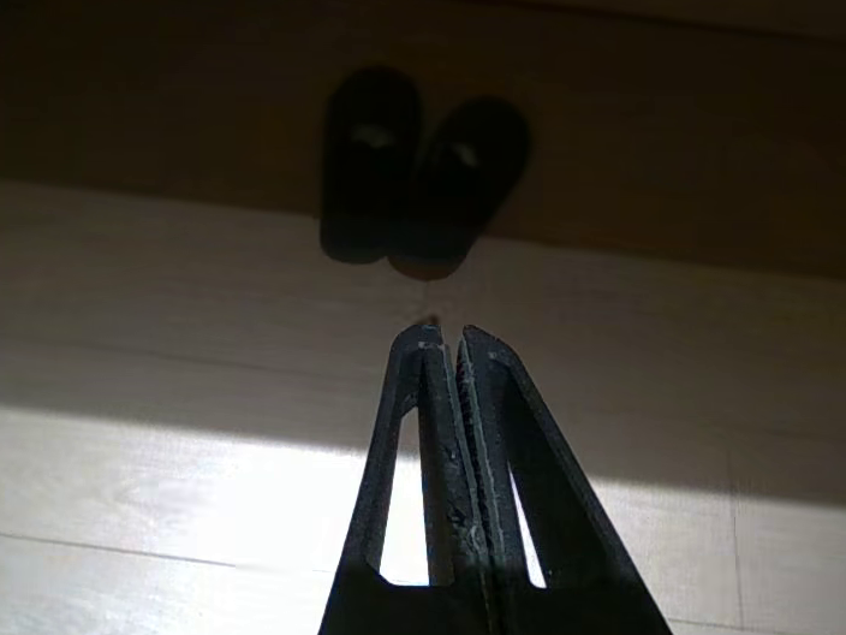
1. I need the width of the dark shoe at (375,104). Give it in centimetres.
Roughly 10.0 centimetres.
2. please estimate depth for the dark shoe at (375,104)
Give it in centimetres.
About 88.3 centimetres.
